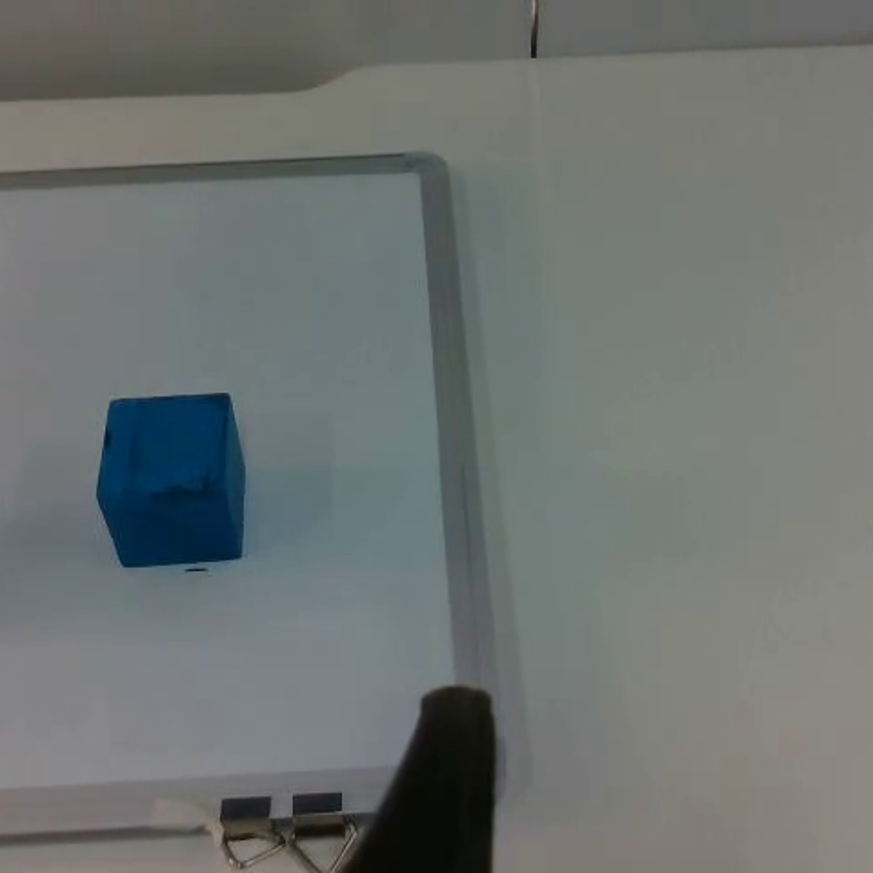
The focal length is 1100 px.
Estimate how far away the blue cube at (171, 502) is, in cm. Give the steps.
Actual size ≈ 6.7 cm
Endpoints: (166, 396), (175, 563)
Size in the image = √((175 − 166)² + (563 − 396)²) = 167 px
Depth = focal length × actual size ÷ size in the image = 1100 × 6.7 ÷ 167 = 44.1 cm
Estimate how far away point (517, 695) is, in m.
0.417
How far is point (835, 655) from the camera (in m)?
0.424
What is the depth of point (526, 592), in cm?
44.6
